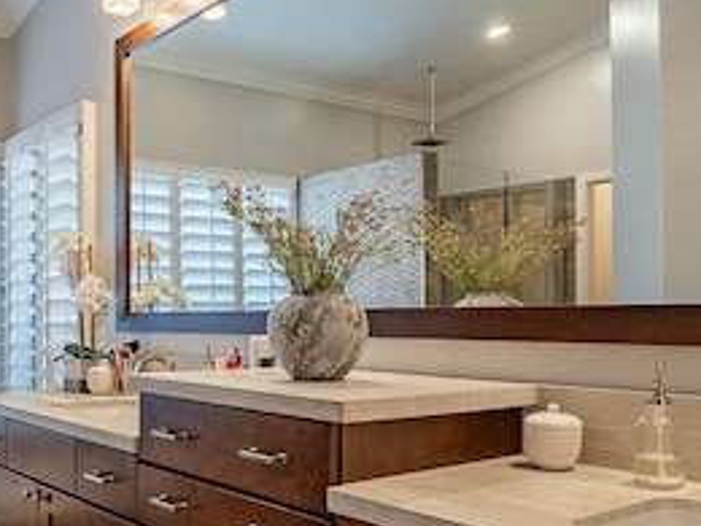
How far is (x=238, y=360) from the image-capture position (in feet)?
8.14

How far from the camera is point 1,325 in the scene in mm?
3893

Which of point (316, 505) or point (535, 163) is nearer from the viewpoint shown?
point (316, 505)

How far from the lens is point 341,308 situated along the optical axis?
1729 mm

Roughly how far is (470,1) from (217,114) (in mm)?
1023

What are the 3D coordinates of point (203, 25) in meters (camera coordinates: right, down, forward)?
(-0.51, -0.80, 2.73)

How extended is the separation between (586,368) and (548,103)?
56cm

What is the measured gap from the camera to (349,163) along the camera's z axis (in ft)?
7.30

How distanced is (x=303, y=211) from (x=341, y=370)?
0.73 m

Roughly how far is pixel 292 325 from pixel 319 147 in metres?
0.76

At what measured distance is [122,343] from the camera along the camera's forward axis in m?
3.05

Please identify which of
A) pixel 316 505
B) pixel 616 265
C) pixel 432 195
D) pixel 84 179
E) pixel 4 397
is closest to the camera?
pixel 316 505

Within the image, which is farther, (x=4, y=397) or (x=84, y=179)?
(x=84, y=179)

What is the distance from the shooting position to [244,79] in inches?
103

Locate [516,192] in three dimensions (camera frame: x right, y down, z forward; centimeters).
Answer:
(35, -15, 183)

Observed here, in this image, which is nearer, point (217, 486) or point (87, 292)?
point (217, 486)

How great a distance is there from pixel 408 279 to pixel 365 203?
0.80ft

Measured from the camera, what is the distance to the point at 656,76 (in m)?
1.62

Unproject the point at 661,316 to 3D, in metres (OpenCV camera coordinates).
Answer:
(0.57, 0.11, 1.59)

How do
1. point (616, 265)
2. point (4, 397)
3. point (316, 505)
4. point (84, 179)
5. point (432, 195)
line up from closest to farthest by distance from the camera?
1. point (316, 505)
2. point (616, 265)
3. point (432, 195)
4. point (4, 397)
5. point (84, 179)

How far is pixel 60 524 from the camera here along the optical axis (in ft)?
6.99

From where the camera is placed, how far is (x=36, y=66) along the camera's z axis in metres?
3.81

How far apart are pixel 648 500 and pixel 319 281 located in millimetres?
790
